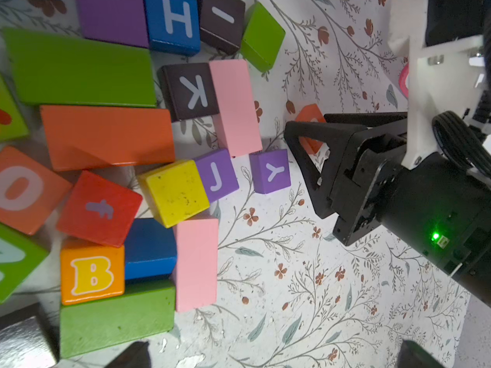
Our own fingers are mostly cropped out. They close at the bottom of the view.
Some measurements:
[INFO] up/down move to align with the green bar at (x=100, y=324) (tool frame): Down: 3.6 cm
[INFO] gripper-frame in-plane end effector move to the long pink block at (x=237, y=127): Left: 3.1 cm, up: 5.2 cm
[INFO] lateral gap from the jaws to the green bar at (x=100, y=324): Left: 10.3 cm
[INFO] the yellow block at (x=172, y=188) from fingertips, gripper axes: Left: 6.1 cm, up: 2.9 cm, forward: 7.6 cm
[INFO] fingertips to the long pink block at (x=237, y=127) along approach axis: 12.8 cm
